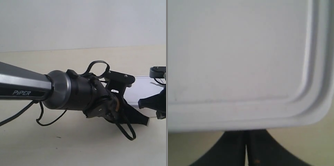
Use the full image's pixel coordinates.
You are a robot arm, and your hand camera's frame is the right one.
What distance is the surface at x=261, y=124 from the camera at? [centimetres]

About 9.8 centimetres from the camera.

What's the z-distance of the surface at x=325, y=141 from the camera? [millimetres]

Looks like 171 millimetres.

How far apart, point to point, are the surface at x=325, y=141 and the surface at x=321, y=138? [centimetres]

Roughly 0.5 centimetres in a straight line.

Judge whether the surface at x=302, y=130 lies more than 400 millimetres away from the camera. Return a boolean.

False

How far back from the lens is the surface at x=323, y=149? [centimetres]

Estimated at 17.2 centimetres.

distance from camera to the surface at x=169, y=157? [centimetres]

17.2 centimetres from the camera.

